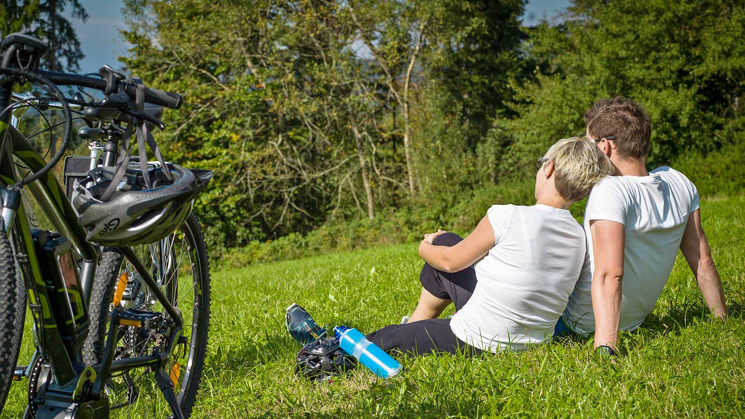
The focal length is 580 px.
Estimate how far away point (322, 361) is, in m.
3.066
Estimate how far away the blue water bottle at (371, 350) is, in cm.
300.0
